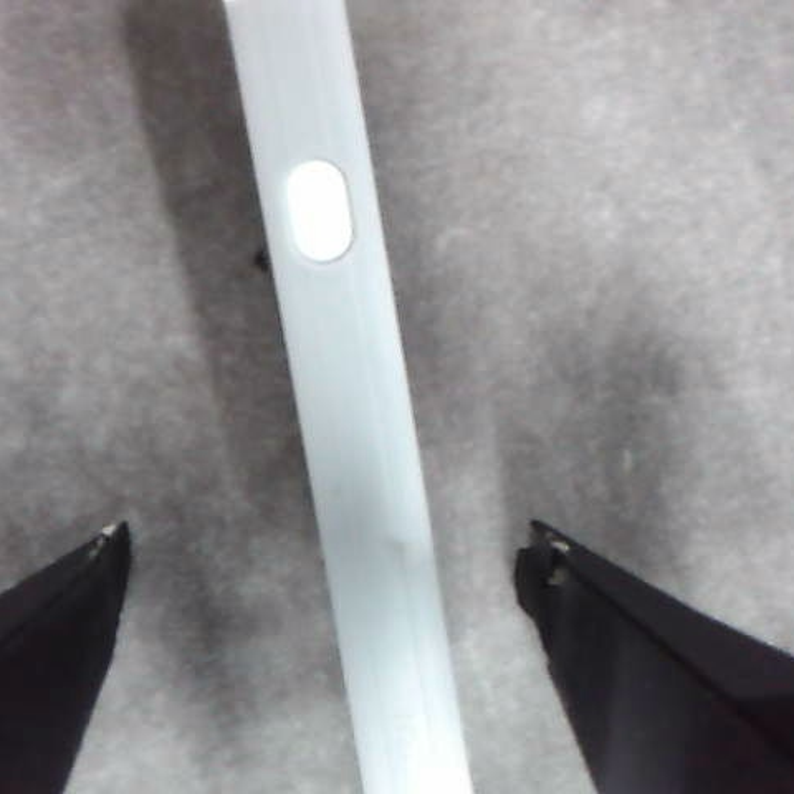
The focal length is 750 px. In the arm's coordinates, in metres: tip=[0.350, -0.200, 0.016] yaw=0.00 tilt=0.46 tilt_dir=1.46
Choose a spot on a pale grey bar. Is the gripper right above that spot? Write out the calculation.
Pale grey bar: pixel (358, 463)
Spot straight below the gripper: (326, 550)
Gap right in the picture ≈ 0.004 m
Gap up in the picture ≈ 0.015 m
Picture right, in the arm's axes = (cos(yaw), sin(yaw)) = (cos(0.00), sin(0.00)) = (1.000, 0.000)
Picture up, in the arm's axes = (-sin(yaw), cos(yaw)) = (0.000, 1.000)
Move = gap right * picture right + gap up * picture up = 0.004 * (1.000, 0.000) + 0.015 * (0.000, 1.000) = (0.004, 0.015) m
New position = tip + move = (0.350, -0.200) + (0.004, 0.015) = (0.354, -0.185) m
Length of the move = sqrt(0.004^2 + 0.015^2) = 0.016 m
Lined up (within 0.02 m)? 0.016 < 0.02, so yes
